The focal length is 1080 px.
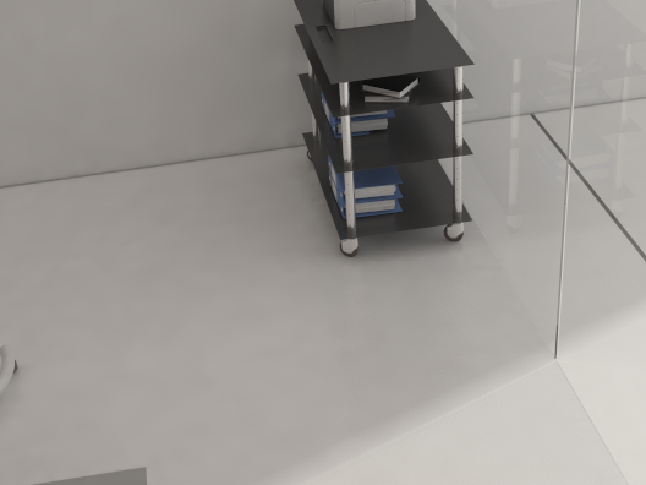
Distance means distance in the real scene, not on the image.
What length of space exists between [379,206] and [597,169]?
1.45 metres

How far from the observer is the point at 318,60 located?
4.69m

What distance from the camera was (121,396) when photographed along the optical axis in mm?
4013

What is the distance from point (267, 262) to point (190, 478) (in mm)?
1255

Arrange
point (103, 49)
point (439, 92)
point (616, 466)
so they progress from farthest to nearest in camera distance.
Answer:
point (103, 49) > point (439, 92) > point (616, 466)

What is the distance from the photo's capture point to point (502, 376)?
4002 mm

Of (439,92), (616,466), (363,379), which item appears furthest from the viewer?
(439,92)

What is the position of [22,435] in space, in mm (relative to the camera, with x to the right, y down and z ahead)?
(-1073, 688, 3865)

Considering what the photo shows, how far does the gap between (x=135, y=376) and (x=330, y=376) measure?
74 centimetres

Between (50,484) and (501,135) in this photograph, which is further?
(501,135)

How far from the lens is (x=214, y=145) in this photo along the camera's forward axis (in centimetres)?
545

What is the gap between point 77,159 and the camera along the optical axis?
5.35 metres

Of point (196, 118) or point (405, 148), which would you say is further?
point (196, 118)

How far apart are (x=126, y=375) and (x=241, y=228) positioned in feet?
3.47

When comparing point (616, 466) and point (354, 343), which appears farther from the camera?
point (354, 343)

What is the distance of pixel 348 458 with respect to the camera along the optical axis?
3.70 m

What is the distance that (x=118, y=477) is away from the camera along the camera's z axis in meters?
3.67

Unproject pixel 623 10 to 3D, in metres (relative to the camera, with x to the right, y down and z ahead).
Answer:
(0.82, -0.63, 2.99)

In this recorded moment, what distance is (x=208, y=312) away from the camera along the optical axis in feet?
14.5

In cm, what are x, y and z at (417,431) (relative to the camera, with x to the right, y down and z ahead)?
(32, 64, 379)

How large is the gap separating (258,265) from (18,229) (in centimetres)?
121

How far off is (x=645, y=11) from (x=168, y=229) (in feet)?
8.72

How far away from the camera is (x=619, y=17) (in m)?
3.02
